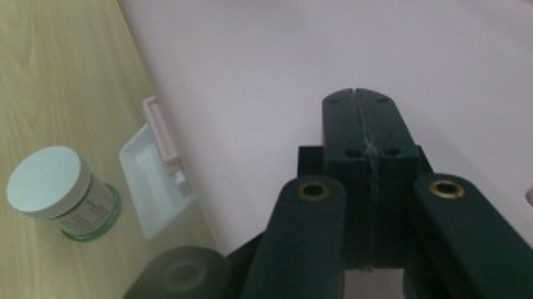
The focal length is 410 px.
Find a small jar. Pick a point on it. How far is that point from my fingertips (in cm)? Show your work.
Where the fingertips would meet: at (349, 124), depth ≈ 11.2 cm
Small jar: at (55, 192), depth ≈ 22.1 cm
Forward = object depth - fingertip depth = 22.1 - 11.2 = 10.9 cm
Right of the fingertips ≈ -15.1 cm
Down from the fingertips ≈ 4.4 cm
Total distance = √(forward² + right² + down²) = √(10.9² + (-15.1)² + 4.4²) = 19.1 cm
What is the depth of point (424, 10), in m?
0.154
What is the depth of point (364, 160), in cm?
7.5
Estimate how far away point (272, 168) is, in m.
0.108
